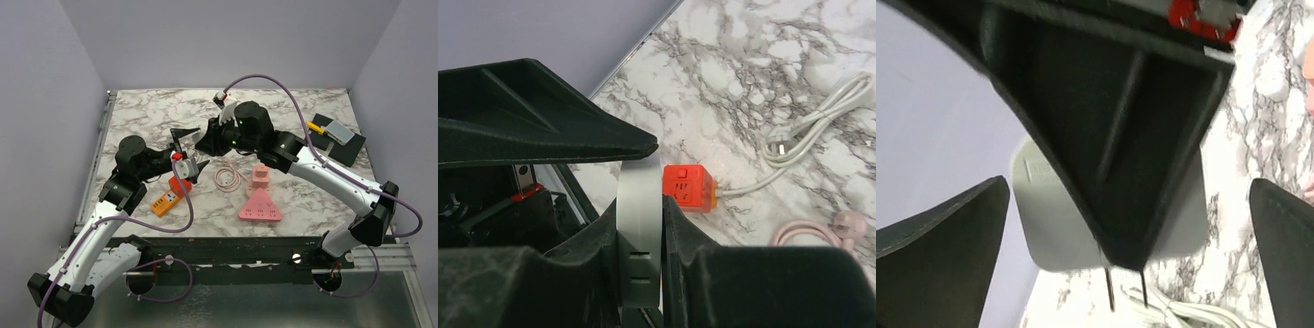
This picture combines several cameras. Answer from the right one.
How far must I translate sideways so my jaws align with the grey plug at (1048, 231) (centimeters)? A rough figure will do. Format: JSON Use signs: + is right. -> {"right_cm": -3}
